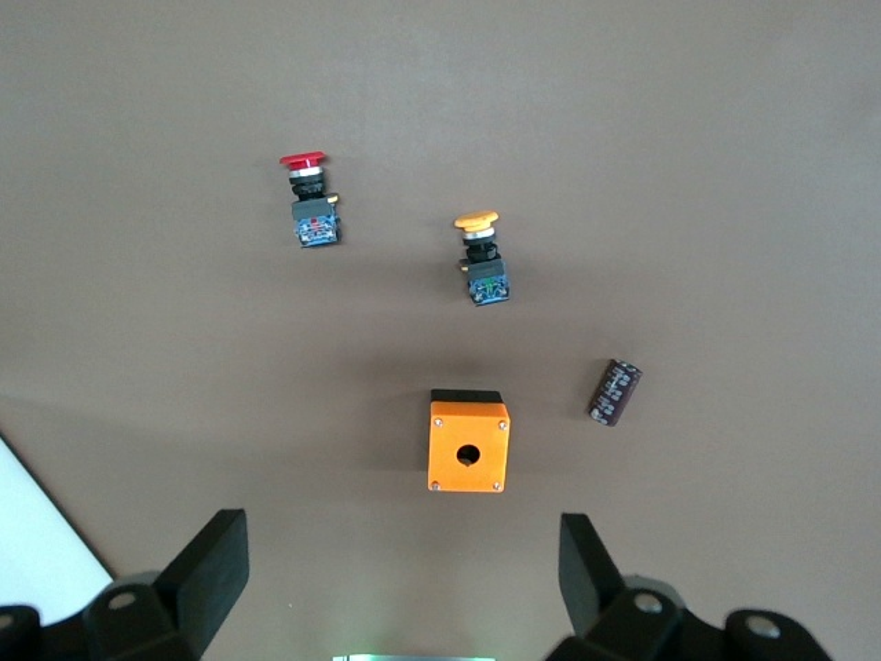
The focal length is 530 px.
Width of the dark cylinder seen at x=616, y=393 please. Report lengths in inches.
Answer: 1.3 inches or so.
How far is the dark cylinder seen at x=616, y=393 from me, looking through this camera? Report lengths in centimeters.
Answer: That's 52.1 centimeters.
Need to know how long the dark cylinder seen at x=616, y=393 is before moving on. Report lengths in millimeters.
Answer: Somewhere around 64 millimeters.
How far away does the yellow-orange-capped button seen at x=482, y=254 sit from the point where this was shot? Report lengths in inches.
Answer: Close to 18.7 inches.
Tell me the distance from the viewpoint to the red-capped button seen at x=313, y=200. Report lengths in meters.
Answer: Estimated at 0.456 meters.
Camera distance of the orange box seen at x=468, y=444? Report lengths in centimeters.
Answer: Its depth is about 48.9 centimeters.
